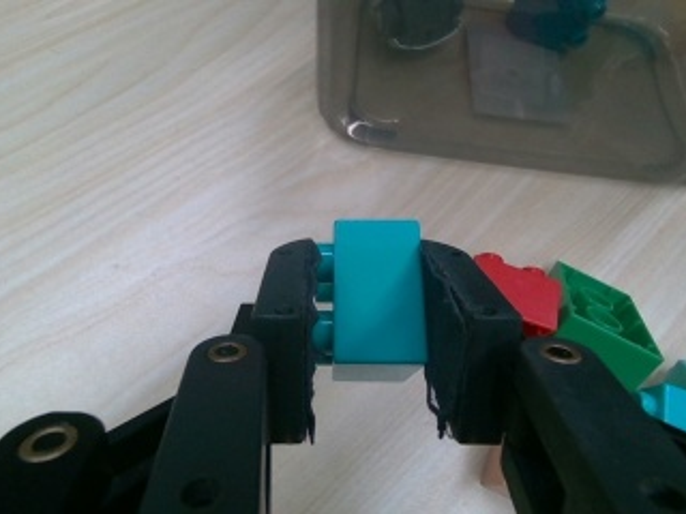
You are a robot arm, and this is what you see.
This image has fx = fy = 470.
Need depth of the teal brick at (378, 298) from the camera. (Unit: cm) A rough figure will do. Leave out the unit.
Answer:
10
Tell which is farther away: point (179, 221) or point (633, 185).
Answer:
point (633, 185)
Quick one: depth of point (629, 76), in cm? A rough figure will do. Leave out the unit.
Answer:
26
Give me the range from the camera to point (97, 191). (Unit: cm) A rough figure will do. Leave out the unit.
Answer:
19
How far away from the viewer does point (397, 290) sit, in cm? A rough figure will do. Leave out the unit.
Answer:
10
